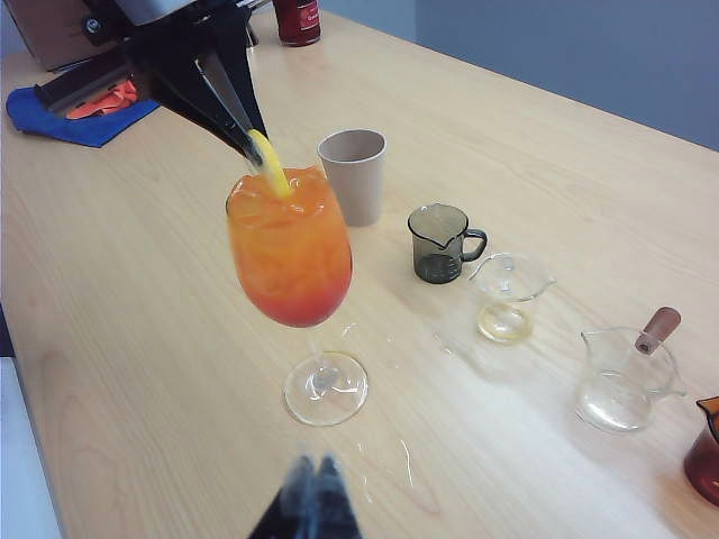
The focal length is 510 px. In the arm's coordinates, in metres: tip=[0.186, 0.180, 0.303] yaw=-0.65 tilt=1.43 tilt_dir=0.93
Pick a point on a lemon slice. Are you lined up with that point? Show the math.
Lemon slice: pixel (273, 171)
Going straight down, the gripper lands: below the image
Gap right in the image ≈ -0.054 m
Gap up in the image ≈ 0.223 m
Image right, in the arm's axes = (cos(yaw), sin(yaw)) = (cos(-0.65), sin(-0.65)) = (0.796, -0.605)
Image up, in the arm's axes = (-sin(yaw), cos(yaw)) = (0.605, 0.796)
Move = gap right * image right + gap up * image up = -0.054 * (0.796, -0.605) + 0.223 * (0.605, 0.796) = (0.092, 0.210) m
New position = tip + move = (0.186, 0.180) + (0.092, 0.210) = (0.278, 0.390) m
Length of the move = sqrt(0.092^2 + 0.210^2) = 0.229 m
Lined up (within 0.02 m)? 0.229 >= 0.02, so no
